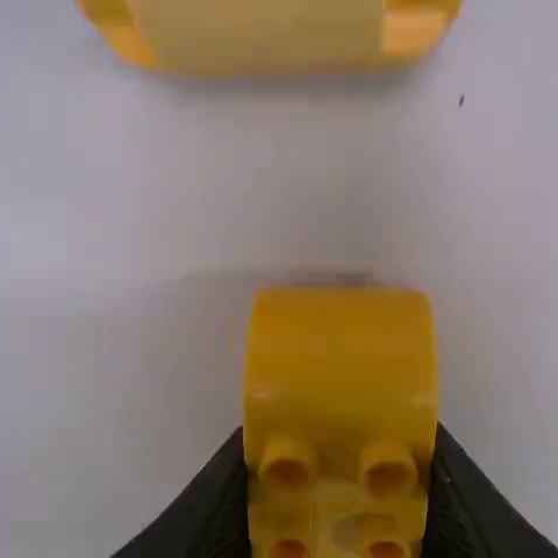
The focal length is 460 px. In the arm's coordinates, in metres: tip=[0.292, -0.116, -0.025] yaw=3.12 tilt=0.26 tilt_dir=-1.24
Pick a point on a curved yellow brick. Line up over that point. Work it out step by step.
Curved yellow brick: pixel (341, 349)
Where the gripper would land: (338, 448)
Gap right in the image ≈ 0.001 m
Gap up in the image ≈ 0.027 m
Image right, in the arm's axes = (cos(yaw), sin(yaw)) = (cos(3.12), sin(3.12)) = (-1.000, 0.022)
Image up, in the arm's axes = (-sin(yaw), cos(yaw)) = (-0.022, -1.000)
Move = gap right × image right + gap up × image up = 0.001 × (-1.000, 0.022) + 0.027 × (-0.022, -1.000) = (-0.002, -0.027) m
New position = tip + move = (0.292, -0.116) + (-0.002, -0.027) = (0.290, -0.143) m
Length of the move = √((-0.002)² + (-0.027)²) = 0.027 m
Already lined up (within 0.02 m)? 0.027 ≥ 0.02, so no
